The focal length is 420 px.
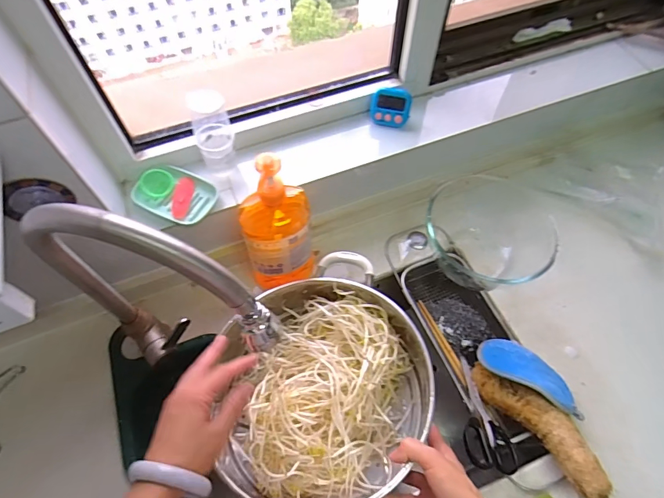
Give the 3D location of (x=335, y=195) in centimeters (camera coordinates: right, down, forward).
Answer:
(0.7, -11.0, 84.7)

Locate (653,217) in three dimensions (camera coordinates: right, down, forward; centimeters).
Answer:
(52.5, -5.1, 67.7)

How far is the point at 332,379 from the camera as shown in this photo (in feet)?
1.727

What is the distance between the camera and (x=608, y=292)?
0.693 metres

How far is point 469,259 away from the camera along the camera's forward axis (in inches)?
28.16

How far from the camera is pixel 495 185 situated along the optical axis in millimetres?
733

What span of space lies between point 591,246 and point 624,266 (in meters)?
0.067

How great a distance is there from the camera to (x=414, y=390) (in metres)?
0.575

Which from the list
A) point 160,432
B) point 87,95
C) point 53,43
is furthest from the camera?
point 87,95

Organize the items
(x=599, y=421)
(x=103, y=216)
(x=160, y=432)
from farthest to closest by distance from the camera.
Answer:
(x=599, y=421), (x=160, y=432), (x=103, y=216)

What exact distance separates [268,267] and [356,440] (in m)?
0.273

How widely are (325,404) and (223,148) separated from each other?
38.5cm

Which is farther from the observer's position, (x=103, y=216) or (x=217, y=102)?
(x=217, y=102)

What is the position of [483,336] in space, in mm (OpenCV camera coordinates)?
(243, 140, 665)

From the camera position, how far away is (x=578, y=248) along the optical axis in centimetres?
70.1

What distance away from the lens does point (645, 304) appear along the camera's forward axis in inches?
27.90

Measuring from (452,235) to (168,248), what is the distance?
53.7 centimetres

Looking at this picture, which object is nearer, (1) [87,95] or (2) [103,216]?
(2) [103,216]

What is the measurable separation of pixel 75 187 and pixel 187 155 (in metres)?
0.193

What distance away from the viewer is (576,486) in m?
0.514

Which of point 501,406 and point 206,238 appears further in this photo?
point 206,238

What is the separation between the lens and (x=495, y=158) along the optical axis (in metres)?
0.784

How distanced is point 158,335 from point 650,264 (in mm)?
799
